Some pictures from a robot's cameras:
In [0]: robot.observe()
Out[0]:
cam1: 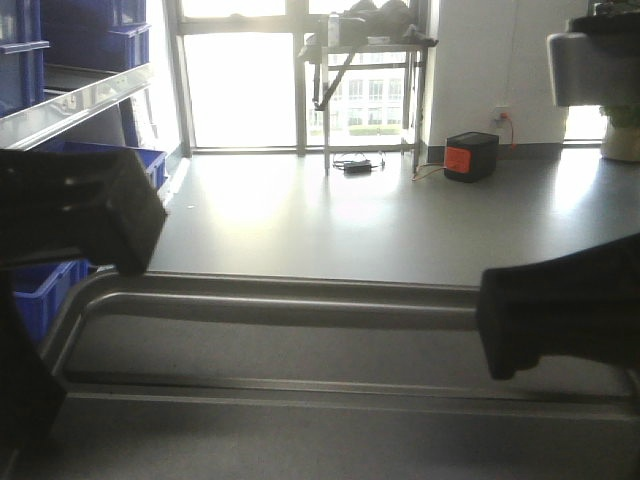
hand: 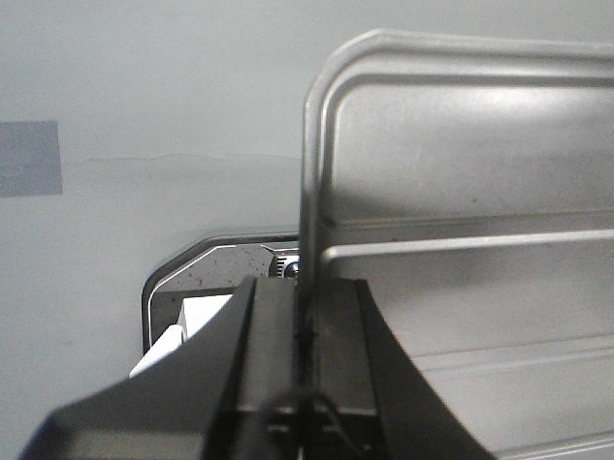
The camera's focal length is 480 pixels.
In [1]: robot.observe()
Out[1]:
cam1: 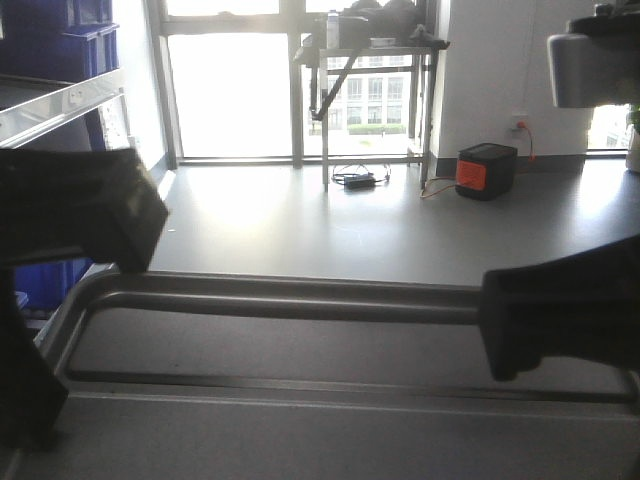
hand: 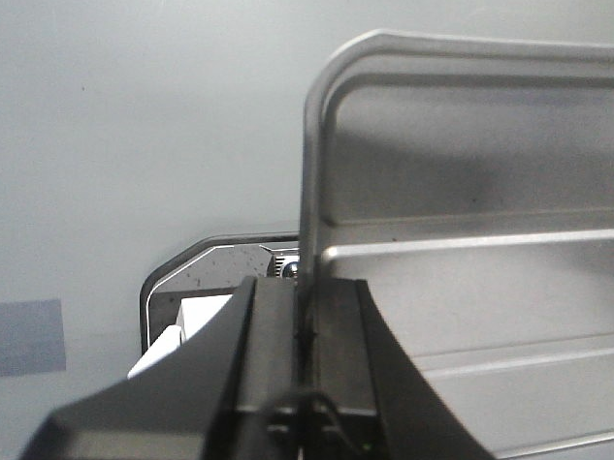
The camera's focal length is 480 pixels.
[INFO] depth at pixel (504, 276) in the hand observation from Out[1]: 19.0 cm
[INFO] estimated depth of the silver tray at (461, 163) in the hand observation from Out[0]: 16.0 cm
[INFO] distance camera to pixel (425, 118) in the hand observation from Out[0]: 14.8 cm
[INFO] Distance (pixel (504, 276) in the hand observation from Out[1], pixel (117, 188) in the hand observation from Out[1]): 78.9 cm
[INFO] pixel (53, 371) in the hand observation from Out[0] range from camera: 94.0 cm
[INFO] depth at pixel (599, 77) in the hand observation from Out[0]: 15.4 cm
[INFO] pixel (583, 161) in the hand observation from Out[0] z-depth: 16.8 cm
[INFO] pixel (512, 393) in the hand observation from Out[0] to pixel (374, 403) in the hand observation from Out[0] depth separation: 12.1 cm
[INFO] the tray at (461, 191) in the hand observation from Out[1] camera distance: 17.1 cm
